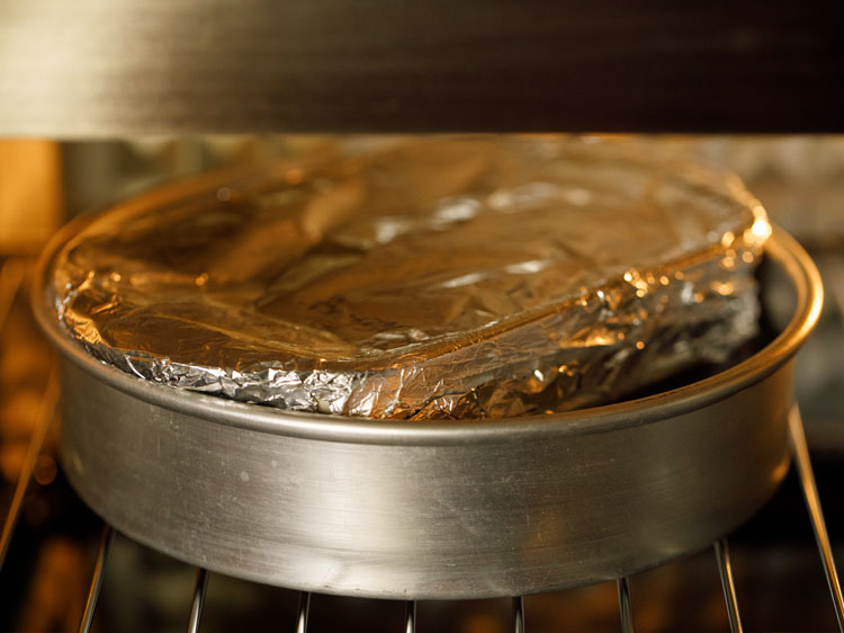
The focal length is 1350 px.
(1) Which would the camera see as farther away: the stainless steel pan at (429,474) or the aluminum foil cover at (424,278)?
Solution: the aluminum foil cover
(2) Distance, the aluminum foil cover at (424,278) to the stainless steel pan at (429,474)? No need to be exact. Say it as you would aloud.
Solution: four inches
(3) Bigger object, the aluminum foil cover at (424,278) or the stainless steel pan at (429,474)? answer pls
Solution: the aluminum foil cover
